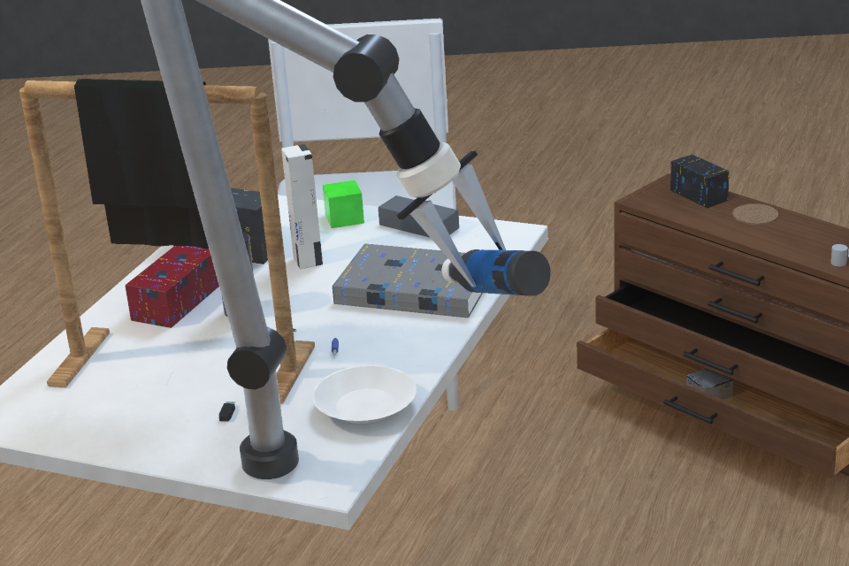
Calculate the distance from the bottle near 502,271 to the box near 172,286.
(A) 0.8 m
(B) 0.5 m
A

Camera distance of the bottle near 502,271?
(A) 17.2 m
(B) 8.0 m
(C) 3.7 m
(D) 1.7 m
D

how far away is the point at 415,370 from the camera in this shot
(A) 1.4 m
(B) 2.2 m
B

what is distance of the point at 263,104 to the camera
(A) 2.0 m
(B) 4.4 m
A

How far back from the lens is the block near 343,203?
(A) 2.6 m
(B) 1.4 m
A

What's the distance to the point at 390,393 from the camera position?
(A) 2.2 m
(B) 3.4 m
A

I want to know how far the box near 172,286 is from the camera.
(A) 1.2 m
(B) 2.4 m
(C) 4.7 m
B

